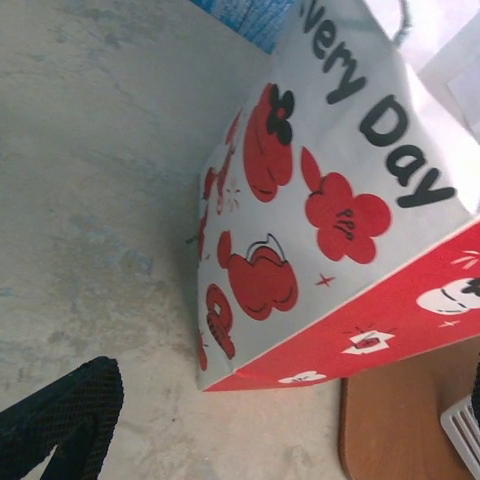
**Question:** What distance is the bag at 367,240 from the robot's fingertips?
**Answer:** About 76 millimeters.

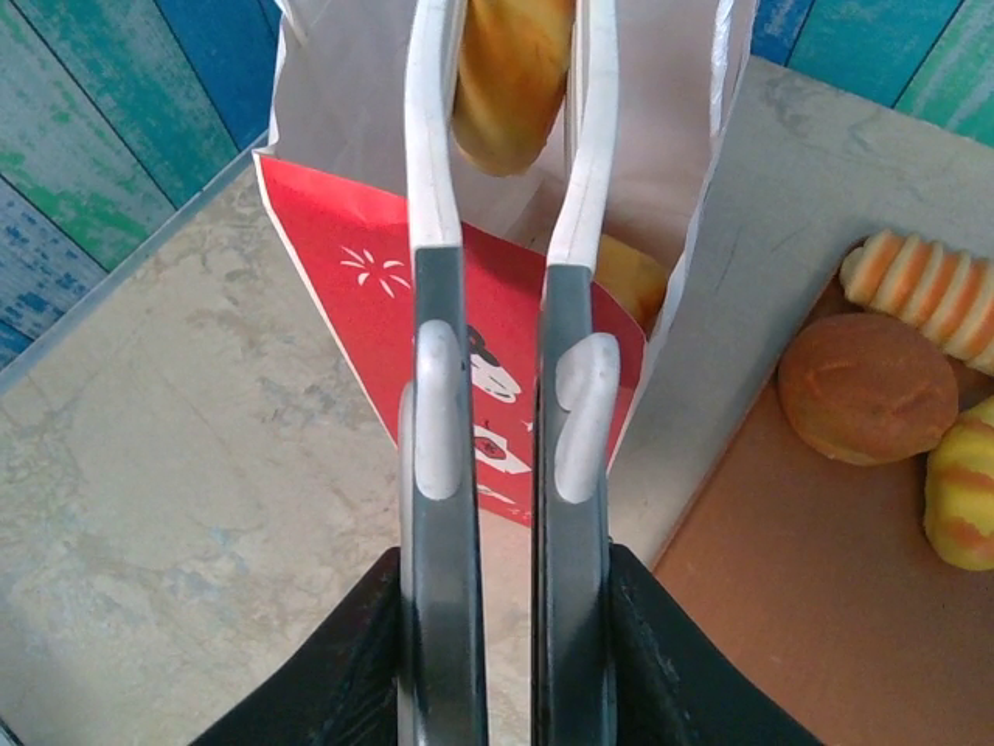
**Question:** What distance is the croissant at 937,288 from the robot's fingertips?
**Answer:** About 391 millimeters.

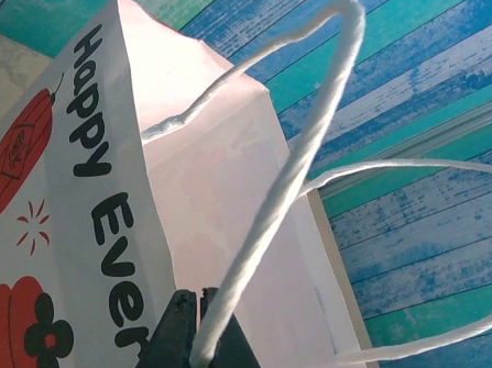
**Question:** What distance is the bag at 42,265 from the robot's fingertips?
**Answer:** About 81 millimeters.

